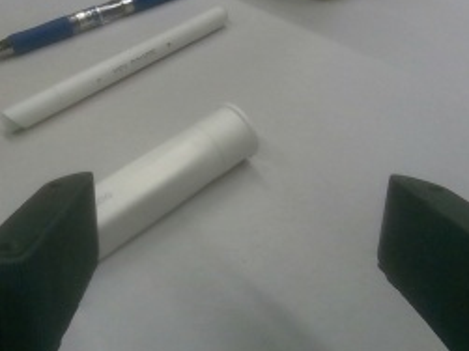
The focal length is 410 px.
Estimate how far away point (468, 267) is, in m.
0.071
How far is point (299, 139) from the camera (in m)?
0.195
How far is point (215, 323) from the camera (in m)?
0.140
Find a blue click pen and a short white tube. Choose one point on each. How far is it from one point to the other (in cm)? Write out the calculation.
Blue click pen: pixel (96, 15), depth ≈ 26.1 cm
Short white tube: pixel (139, 193), depth ≈ 15.6 cm
Offset in the image plane ≈ 11.6 cm
Depth offset = 26.1 − 15.6 = 10.5 cm
Distance = √(offset in the image plane² + depth offset²) = √(11.6² + 10.5²) = 15.6 cm
